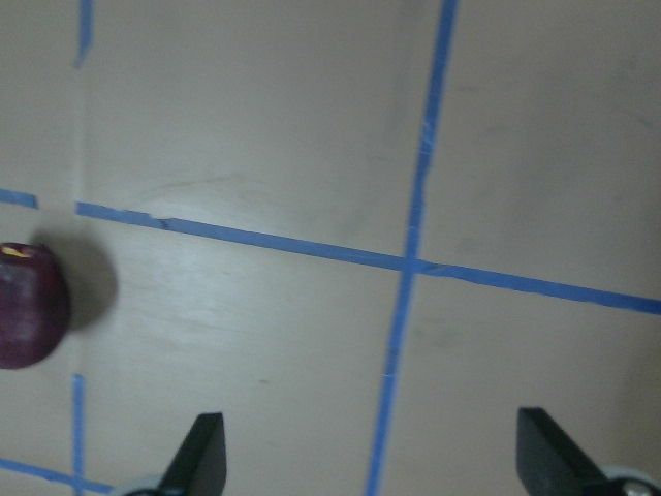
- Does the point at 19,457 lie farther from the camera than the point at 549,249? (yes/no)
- Yes.
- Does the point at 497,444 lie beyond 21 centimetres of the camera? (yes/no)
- Yes.
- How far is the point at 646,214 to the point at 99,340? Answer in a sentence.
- I get 39.5 centimetres.
